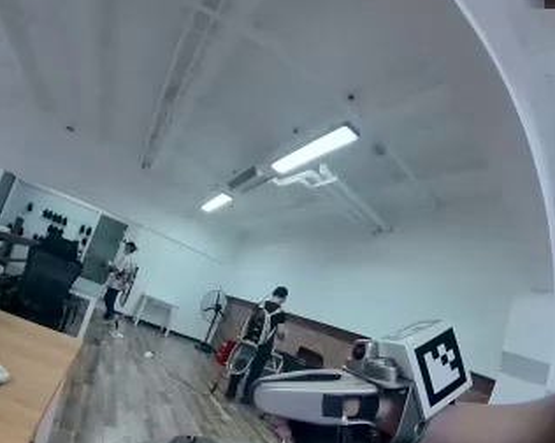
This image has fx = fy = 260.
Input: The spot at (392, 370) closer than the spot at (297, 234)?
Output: Yep
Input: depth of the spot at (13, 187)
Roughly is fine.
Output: The depth at the spot at (13, 187) is 4.3 m.
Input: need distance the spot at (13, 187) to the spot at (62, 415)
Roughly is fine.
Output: Measured in 3D, the distance from the spot at (13, 187) to the spot at (62, 415) is 6.0 m.
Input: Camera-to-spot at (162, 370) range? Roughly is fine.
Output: In this image, the depth of the spot at (162, 370) is roughly 2.8 m.
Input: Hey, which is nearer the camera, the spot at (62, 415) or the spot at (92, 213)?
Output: Between the spot at (62, 415) and the spot at (92, 213), the lens is nearest to the spot at (62, 415).
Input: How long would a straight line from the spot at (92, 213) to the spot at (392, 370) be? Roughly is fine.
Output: From the spot at (92, 213) to the spot at (392, 370) it is 6.4 m.
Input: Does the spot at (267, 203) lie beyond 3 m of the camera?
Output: Yep
